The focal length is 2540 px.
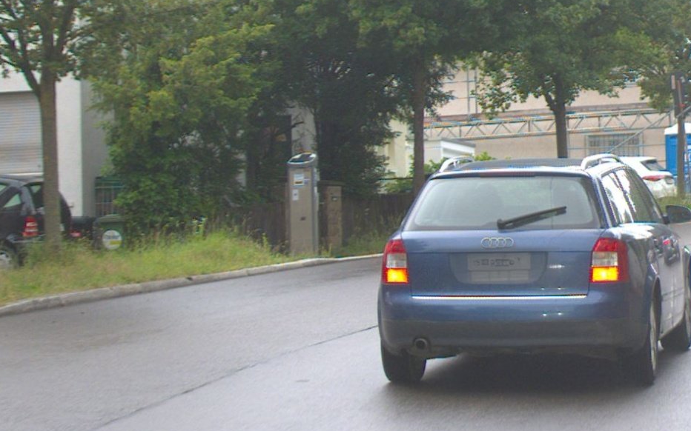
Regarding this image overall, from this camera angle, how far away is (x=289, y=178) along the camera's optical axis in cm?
4364

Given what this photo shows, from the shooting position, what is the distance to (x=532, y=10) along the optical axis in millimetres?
39240

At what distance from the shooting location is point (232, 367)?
1736cm

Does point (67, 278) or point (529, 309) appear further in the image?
point (67, 278)

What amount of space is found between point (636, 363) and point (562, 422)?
3.18ft

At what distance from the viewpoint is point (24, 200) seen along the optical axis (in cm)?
3735

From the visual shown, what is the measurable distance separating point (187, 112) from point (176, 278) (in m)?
10.4

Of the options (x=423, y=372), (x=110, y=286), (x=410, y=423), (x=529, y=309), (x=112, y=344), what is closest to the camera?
(x=410, y=423)

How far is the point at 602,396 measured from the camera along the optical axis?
15118 mm

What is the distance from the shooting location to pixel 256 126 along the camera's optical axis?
1591 inches

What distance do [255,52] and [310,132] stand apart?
9.18m

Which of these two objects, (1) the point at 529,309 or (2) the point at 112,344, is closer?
(1) the point at 529,309

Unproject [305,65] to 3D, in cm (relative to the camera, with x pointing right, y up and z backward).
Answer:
(-64, 239, -4063)

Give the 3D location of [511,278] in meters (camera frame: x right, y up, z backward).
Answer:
(0.97, -0.37, -14.86)

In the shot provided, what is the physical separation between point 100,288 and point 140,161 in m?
12.8

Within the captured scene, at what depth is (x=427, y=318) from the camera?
589 inches

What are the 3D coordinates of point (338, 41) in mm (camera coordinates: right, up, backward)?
(-112, 2740, -40222)

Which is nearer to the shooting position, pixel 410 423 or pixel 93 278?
pixel 410 423

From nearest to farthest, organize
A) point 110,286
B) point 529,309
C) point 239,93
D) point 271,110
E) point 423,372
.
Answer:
point 529,309
point 423,372
point 110,286
point 239,93
point 271,110

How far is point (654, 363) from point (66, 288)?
39.0ft

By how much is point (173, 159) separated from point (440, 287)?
2470 cm

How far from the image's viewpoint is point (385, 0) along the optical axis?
126 feet

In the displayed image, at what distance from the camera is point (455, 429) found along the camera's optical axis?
13.8 meters
